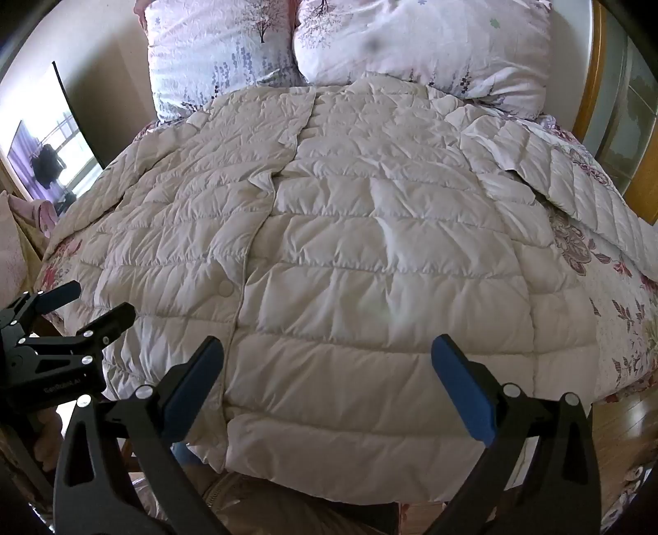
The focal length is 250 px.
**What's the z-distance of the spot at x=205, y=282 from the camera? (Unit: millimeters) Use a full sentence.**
In camera coordinates, the spot at x=205, y=282 has a depth of 157 mm.

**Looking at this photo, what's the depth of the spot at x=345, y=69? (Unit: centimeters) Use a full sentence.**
Seen from the camera, the spot at x=345, y=69 lies at a depth of 37.1 cm.

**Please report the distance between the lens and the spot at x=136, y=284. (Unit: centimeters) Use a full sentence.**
Seen from the camera, the spot at x=136, y=284 lies at a depth of 16.4 cm.

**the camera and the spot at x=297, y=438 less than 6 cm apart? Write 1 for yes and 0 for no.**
0

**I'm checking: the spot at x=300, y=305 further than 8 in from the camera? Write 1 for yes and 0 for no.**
0

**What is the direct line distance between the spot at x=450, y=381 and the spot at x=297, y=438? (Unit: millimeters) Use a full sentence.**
distance from the spot at x=450, y=381 to the spot at x=297, y=438 is roughly 73 mm

